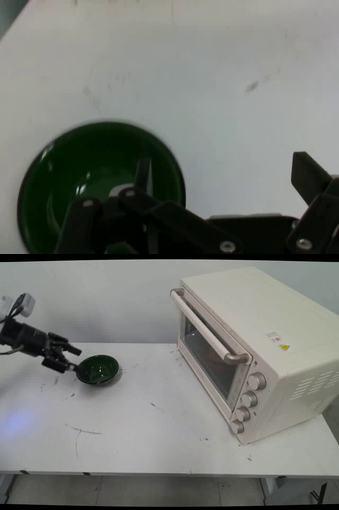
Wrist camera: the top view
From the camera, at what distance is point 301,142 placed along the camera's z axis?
15.06 inches

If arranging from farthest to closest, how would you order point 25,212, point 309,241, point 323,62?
1. point 323,62
2. point 25,212
3. point 309,241

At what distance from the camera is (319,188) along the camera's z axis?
5.76 inches

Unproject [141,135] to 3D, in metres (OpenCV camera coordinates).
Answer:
(-0.032, 0.010, 0.356)

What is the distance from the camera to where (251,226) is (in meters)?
0.109

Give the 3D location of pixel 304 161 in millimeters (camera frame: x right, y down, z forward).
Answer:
(69, 18, 165)

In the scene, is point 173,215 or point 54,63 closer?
point 173,215

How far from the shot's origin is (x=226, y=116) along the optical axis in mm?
392

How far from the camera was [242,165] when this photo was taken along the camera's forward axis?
36.3 cm

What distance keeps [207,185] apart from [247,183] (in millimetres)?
44

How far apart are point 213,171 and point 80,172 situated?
0.473 feet

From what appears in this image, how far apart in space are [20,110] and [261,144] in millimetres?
285

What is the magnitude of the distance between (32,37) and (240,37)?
0.285 meters

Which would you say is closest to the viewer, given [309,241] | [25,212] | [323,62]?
[309,241]

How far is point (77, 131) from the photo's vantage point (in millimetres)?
351

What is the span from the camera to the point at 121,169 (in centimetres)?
34.9

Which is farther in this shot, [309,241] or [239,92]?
[239,92]

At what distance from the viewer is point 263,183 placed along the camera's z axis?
35.5 centimetres

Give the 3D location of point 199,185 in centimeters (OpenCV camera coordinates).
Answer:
(3.2, 6.5, 34.9)

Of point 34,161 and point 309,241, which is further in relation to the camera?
point 34,161

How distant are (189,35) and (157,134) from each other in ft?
0.540

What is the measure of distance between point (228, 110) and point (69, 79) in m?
0.202

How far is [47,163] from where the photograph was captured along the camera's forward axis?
33.9cm
